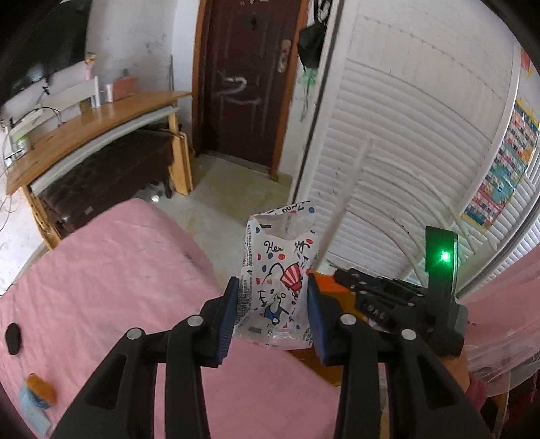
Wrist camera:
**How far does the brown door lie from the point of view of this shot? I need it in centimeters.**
I'd say 130.7 centimeters.

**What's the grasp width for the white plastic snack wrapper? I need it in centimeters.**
Approximately 3.9 centimeters.

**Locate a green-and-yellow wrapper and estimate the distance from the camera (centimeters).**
This photo doesn't show any green-and-yellow wrapper.

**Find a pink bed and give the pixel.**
111,280

